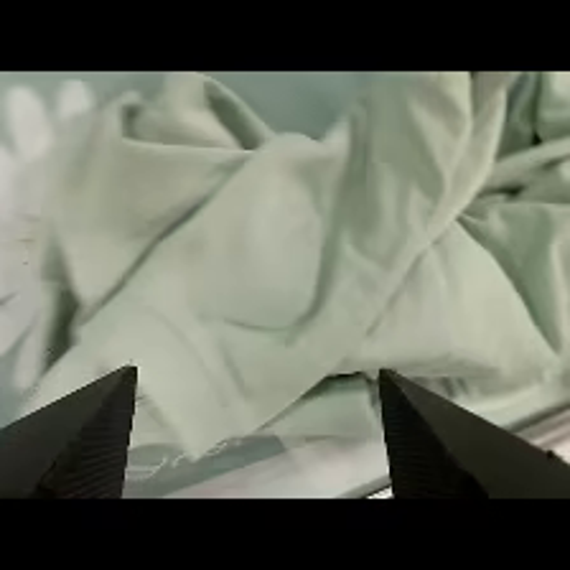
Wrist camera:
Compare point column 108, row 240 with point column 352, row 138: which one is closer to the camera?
It's point column 108, row 240.
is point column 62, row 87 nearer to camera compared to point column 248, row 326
Yes
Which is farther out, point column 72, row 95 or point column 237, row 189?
It's point column 237, row 189.
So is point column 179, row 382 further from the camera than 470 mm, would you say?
No
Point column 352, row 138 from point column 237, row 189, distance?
Just about 68 mm.
